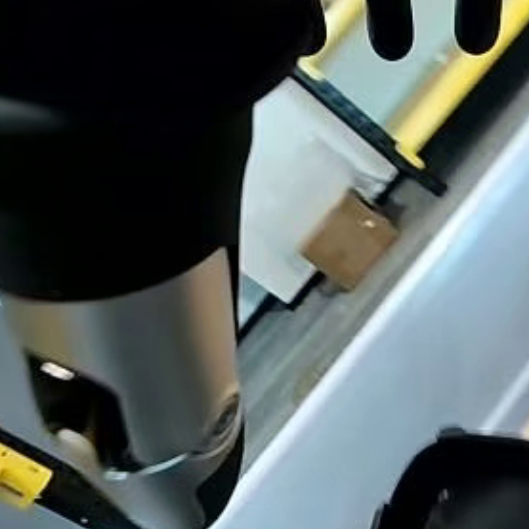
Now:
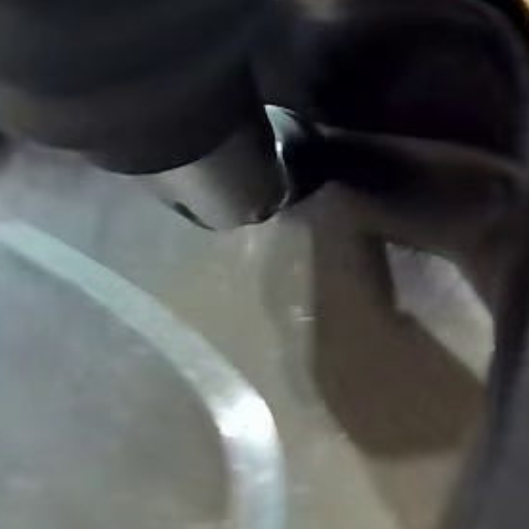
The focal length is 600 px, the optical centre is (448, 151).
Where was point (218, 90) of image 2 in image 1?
on the gripper
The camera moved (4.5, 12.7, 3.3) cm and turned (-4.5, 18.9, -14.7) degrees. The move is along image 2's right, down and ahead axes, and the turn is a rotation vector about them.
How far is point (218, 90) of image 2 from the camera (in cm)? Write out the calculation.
Same point in image 1: it moves with the camera, so can't triangulate
Depth by eye ≈ 7.3 cm
